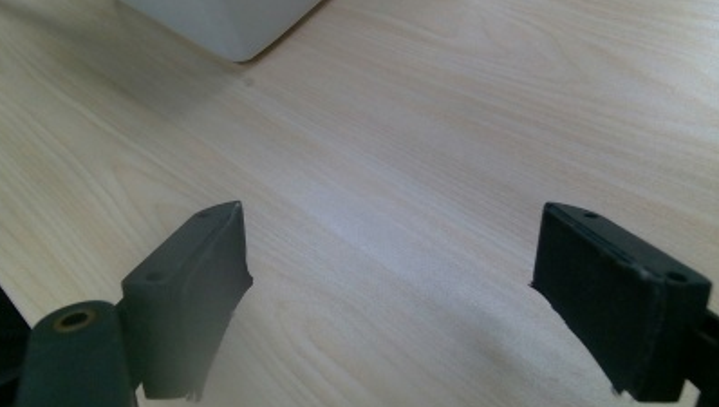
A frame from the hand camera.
The camera depth at the box located at (235, 17) is 0.192 m.
Seen from the camera, of the spot at pixel (569, 165) and the spot at pixel (217, 237) the further one is the spot at pixel (569, 165).
Of the two, the spot at pixel (38, 132) and the spot at pixel (714, 107), the farther is the spot at pixel (38, 132).
The distance from the camera to the spot at pixel (134, 89) comes out to 0.225 m.
The distance from the camera to the spot at pixel (284, 190) is 0.179 m.
In camera coordinates, the spot at pixel (634, 364) has a depth of 0.071 m.
The box located at (235, 17) lies at a distance from the spot at pixel (714, 107) of about 0.222 m.
